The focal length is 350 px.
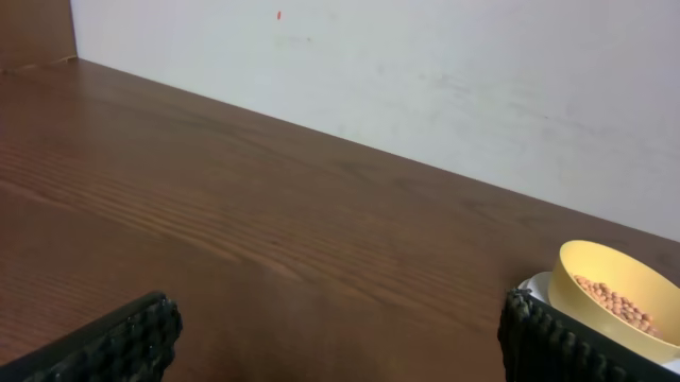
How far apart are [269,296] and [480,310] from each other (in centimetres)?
20.9

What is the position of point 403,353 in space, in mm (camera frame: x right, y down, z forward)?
(50, 132, 279)

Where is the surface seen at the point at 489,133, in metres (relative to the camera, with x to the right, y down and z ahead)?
(0.248, -0.099, 0.580)

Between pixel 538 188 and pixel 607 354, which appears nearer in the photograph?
pixel 607 354

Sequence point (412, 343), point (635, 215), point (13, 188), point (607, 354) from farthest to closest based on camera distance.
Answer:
point (635, 215)
point (13, 188)
point (412, 343)
point (607, 354)

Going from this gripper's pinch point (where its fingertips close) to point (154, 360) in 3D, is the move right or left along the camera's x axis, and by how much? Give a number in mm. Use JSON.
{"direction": "left", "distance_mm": 45}

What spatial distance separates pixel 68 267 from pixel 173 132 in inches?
10.22

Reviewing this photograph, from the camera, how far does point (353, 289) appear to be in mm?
324

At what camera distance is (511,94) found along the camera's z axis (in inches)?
21.39

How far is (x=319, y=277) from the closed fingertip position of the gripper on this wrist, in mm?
236

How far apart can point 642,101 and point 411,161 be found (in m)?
0.356

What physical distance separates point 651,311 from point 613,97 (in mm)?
354

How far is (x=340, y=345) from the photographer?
0.271 m

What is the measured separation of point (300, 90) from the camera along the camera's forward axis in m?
0.592

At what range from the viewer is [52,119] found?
0.430 metres

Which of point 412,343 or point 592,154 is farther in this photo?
point 592,154

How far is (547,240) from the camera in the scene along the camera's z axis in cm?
50.0

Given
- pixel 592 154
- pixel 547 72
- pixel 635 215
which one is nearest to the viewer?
pixel 547 72

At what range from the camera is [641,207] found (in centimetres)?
60.2

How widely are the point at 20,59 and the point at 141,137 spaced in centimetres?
28.2

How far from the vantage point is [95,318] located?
9.39 inches

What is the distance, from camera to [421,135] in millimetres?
600

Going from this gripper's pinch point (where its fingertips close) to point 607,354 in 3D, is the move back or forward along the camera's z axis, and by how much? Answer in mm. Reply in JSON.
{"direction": "back", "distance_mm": 32}

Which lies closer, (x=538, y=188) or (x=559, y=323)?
(x=559, y=323)

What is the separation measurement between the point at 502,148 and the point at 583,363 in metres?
0.582

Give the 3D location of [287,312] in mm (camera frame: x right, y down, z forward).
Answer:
(-45, 100, 284)

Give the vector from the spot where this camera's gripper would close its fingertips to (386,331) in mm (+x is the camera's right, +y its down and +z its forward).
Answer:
(38, 86, 198)
